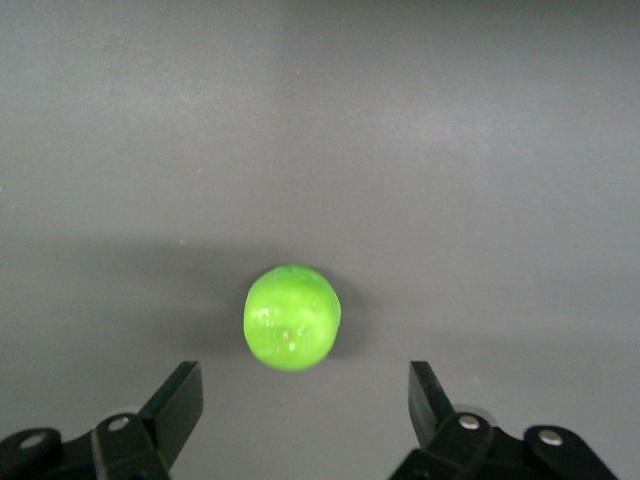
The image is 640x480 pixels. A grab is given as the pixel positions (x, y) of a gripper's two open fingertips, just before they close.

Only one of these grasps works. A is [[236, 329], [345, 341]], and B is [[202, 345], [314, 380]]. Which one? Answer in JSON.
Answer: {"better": "A", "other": "slips"}

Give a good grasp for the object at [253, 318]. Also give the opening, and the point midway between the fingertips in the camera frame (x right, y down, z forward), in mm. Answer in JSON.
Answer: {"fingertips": [[233, 297], [349, 331]], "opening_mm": 90, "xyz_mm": [-23, 55, 289]}

